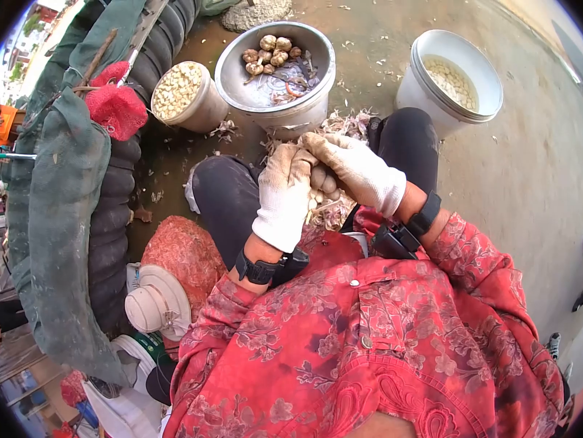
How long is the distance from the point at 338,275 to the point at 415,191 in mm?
138

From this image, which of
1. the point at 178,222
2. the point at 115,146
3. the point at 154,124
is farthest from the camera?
the point at 154,124

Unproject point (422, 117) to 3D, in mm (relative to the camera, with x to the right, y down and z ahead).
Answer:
(242, -191, 334)

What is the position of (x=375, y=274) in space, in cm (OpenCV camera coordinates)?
(9.7, 6.4, 24.2)

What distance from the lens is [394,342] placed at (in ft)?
0.52

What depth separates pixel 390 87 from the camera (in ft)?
2.61

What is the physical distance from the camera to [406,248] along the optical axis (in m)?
0.25

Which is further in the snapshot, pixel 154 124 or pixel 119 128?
pixel 154 124

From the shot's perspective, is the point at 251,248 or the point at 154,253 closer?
the point at 251,248

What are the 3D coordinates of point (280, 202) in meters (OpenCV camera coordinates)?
(-0.012, -0.019, 0.254)

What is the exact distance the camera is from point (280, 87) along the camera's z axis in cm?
57.5

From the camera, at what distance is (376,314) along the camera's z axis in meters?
0.18

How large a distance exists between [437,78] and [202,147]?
1.02 m

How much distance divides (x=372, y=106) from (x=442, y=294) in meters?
0.83

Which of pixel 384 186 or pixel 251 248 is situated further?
pixel 251 248

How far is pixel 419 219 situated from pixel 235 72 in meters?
0.62

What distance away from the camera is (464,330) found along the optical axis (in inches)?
5.91

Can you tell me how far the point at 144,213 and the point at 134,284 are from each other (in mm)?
392

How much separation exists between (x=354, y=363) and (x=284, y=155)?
0.23 metres

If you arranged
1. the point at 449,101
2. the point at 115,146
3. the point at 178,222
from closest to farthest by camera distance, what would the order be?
the point at 449,101, the point at 115,146, the point at 178,222

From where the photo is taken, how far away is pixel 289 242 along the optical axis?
10.90 inches

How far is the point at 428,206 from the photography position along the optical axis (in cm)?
23.2

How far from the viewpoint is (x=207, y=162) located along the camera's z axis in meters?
0.41
